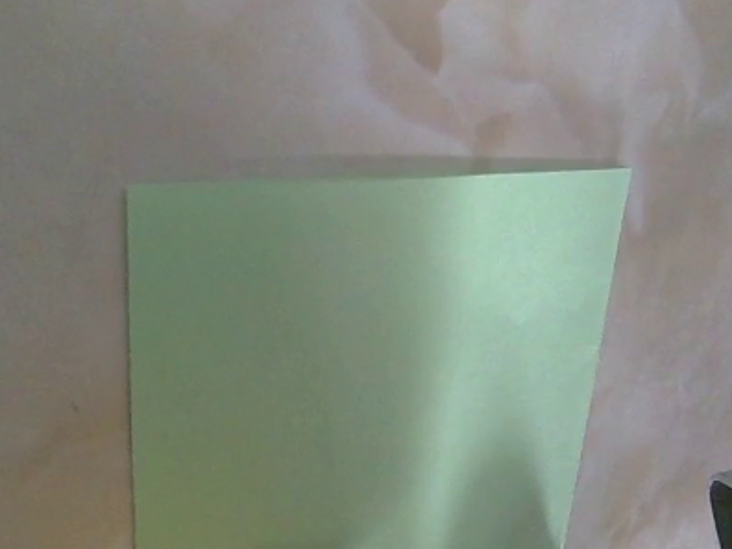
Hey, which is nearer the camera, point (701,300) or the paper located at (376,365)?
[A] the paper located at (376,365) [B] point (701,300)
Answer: A
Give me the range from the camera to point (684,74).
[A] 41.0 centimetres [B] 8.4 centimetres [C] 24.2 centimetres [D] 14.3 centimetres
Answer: D
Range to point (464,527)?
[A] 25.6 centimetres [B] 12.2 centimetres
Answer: B
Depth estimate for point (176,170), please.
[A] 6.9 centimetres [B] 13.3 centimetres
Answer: A
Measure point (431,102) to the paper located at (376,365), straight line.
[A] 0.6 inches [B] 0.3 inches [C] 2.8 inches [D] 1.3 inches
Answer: D
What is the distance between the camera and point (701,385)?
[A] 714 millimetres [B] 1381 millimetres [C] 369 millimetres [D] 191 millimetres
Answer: D
